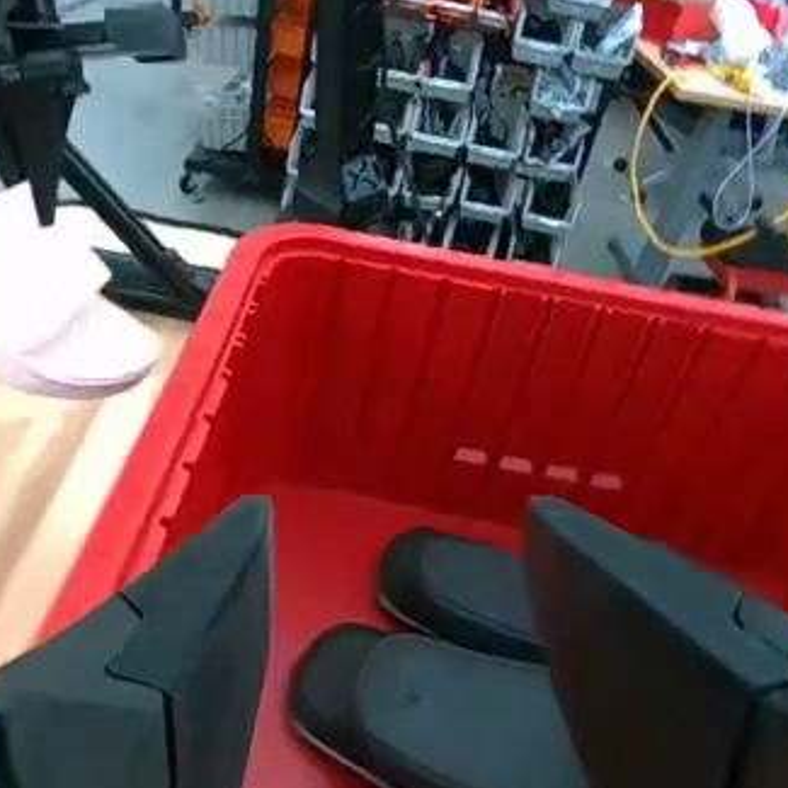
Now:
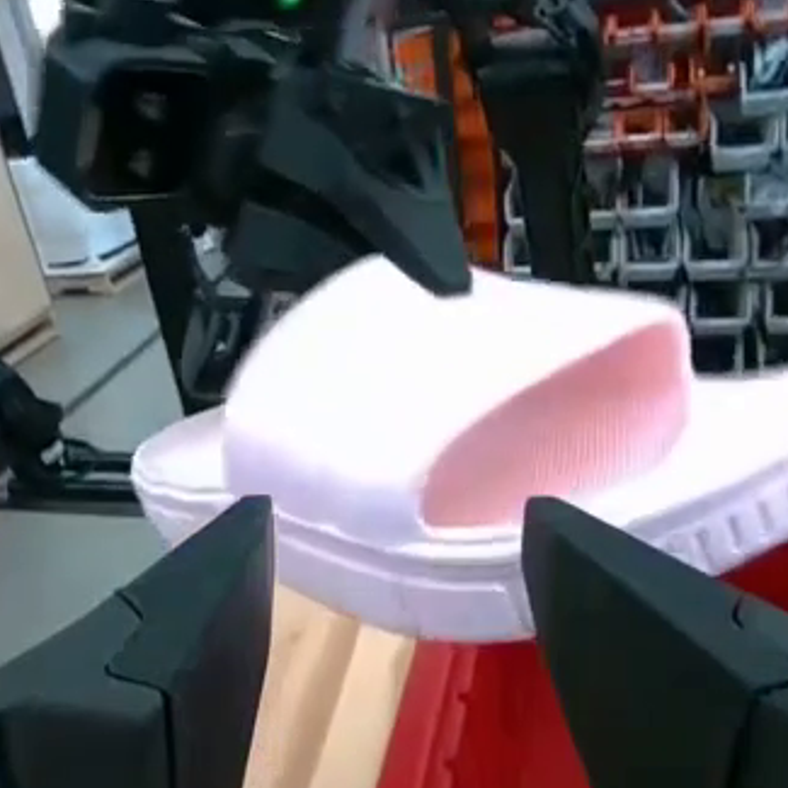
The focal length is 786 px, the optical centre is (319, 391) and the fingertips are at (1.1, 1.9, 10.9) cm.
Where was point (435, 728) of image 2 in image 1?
[155, 492]
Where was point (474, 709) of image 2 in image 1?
[196, 476]
